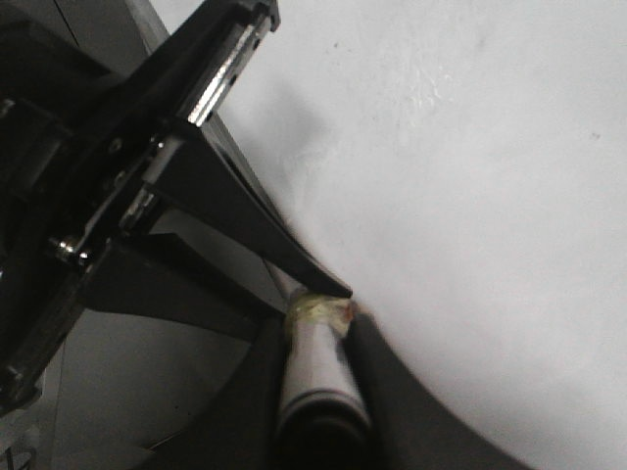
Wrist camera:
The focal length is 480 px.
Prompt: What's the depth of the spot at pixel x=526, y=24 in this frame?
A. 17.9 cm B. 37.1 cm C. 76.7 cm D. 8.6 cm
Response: A. 17.9 cm

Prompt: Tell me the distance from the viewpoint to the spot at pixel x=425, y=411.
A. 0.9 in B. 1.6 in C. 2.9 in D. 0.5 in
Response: C. 2.9 in

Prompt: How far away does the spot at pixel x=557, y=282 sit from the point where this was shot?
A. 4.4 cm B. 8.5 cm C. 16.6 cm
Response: C. 16.6 cm

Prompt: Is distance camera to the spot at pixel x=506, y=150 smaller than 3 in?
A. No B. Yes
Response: A. No

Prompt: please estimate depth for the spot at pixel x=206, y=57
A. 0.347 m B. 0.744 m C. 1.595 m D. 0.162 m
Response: D. 0.162 m

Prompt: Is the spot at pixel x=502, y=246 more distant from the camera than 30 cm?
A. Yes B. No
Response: B. No

